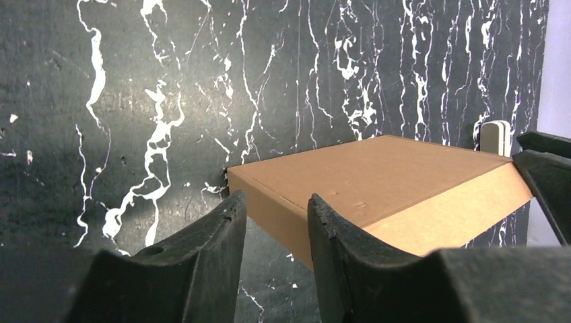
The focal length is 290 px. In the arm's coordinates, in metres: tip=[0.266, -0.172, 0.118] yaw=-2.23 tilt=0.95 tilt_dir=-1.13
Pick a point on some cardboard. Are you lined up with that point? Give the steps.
Cardboard: pixel (425, 193)
Spot straight below the gripper: (207, 178)
Gap right in the picture: about 0.091 m
Gap up in the picture: about -0.002 m
Picture right, in the arm's axes = (cos(yaw), sin(yaw)) = (cos(-2.23), sin(-2.23)) = (-0.612, -0.790)
Picture up, in the arm's axes = (-sin(yaw), cos(yaw)) = (0.790, -0.612)
Move = gap right * picture right + gap up * picture up = 0.091 * (-0.612, -0.790) + (-0.002) * (0.790, -0.612) = (-0.057, -0.071) m
Goal = tip + move = (0.266, -0.172) + (-0.057, -0.071) = (0.209, -0.243) m
Length of the move = sqrt((-0.057)^2 + (-0.071)^2) = 0.091 m
Lined up (within 0.02 m)? 0.091 >= 0.02, so no
